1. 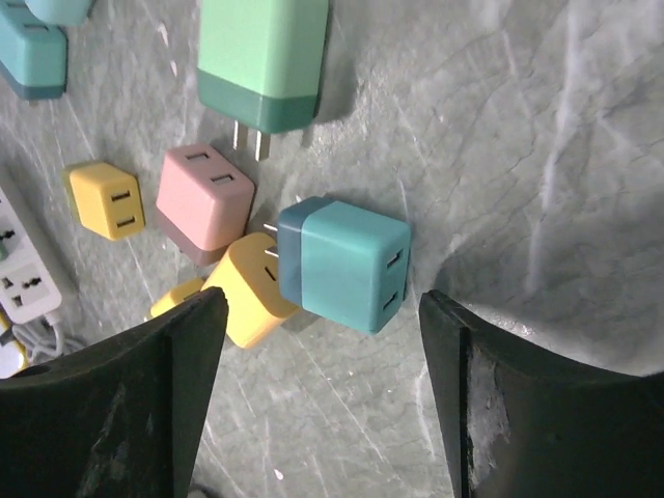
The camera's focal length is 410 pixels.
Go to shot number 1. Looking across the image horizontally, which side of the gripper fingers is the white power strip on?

Left

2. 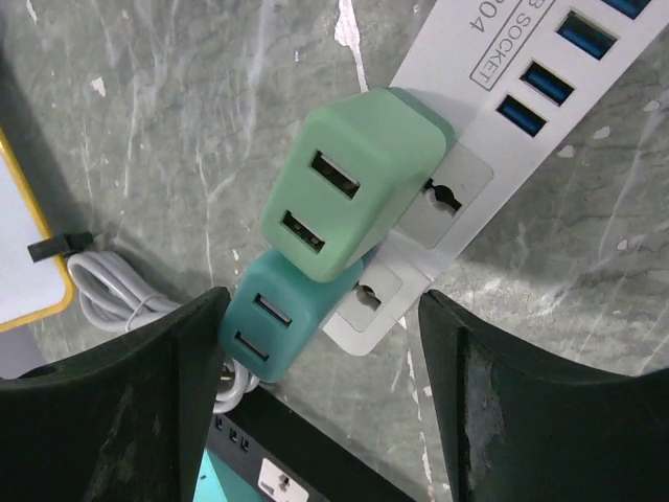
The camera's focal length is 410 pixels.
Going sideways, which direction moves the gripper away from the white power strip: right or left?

Left

